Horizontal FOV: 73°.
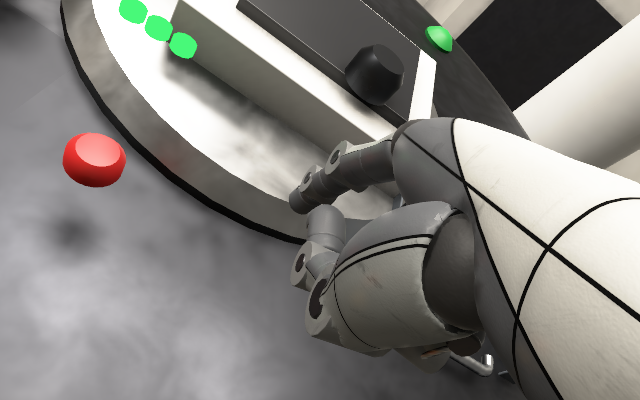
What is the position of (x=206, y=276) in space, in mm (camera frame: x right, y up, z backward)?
(-92, -62, -352)

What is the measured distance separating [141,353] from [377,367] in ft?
0.680

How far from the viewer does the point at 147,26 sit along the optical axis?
1.106 feet

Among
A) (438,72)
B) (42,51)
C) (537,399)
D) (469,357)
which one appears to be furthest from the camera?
(438,72)

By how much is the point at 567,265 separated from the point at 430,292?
3.0 centimetres

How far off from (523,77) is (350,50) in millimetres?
1579

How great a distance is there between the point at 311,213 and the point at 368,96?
0.282 meters

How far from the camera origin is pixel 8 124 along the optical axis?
12.92 inches

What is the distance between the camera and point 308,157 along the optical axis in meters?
0.448

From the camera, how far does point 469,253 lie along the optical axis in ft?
0.266

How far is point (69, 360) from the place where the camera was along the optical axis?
272 millimetres

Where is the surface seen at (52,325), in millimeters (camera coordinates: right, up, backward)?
(-170, -80, -277)

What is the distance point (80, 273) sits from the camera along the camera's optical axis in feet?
0.990

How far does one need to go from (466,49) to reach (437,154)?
6.097 feet

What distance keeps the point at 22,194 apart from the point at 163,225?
0.098 meters

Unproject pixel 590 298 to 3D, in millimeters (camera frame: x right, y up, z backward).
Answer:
(35, -13, -57)

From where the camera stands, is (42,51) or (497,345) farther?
(42,51)

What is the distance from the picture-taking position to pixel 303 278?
0.157 m

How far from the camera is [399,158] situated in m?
0.122

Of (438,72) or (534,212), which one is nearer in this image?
(534,212)

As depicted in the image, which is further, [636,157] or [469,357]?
[636,157]

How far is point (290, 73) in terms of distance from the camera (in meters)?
0.419

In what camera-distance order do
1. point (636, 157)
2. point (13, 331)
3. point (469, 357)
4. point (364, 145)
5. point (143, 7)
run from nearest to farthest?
point (364, 145), point (13, 331), point (143, 7), point (469, 357), point (636, 157)
